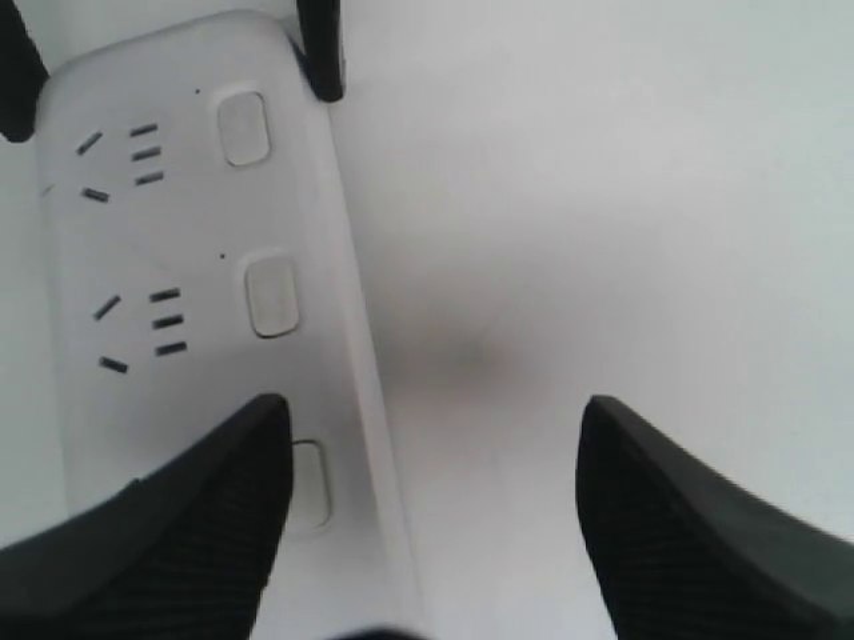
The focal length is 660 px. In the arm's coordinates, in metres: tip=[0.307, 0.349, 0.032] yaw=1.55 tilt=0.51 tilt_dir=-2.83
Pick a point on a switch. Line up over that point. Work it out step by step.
Switch: at (271, 290)
Going straight down, the gripper lands at: (460, 451)
Offset right in the picture ≈ -0.042 m
Offset up in the picture ≈ 0.038 m
Picture right, in the arm's axes = (cos(yaw), sin(yaw)) = (cos(1.55), sin(1.55)) = (0.021, 1.000)
Picture up, in the arm's axes = (-sin(yaw), cos(yaw)) = (-1.000, 0.021)
Move = offset right × picture right + offset up × picture up = -0.042 × (0.021, 1.000) + 0.038 × (-1.000, 0.021) = (-0.039, -0.041) m
Target = tip + move = (0.307, 0.349) + (-0.039, -0.041) = (0.268, 0.308) m
Distance to move = √((-0.039)² + (-0.041)²) = 0.057 m
Lined up before the move (within 0.02 m)? 0.057 ≥ 0.02, so no
